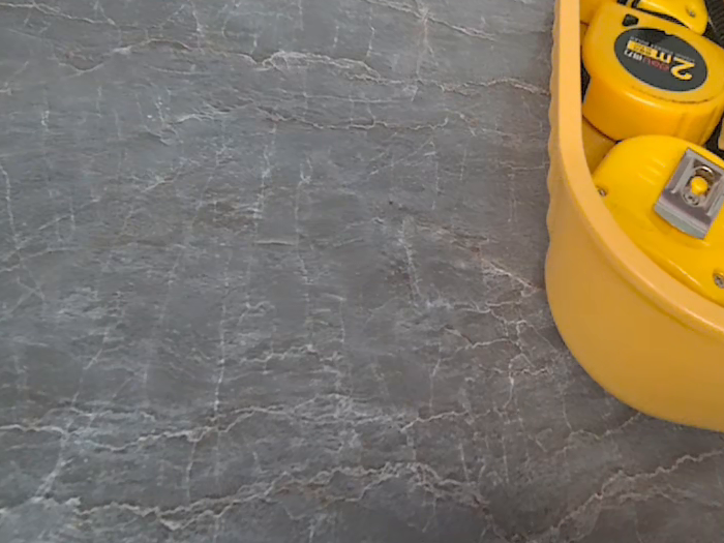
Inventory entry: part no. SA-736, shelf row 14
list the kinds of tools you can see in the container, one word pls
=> Tapes
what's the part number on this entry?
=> SA-736
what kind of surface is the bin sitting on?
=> It sits on a grey, stone-look surface with pale veins.
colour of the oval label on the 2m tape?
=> mostly black
Camera-to-pixel column 80, row 417 range? Answer in inches.
=> I'd estimate 7.7 in.
depth check: pixel column 328, row 355 beyond pixel column 603, row 528? Return a boolean.
=> true
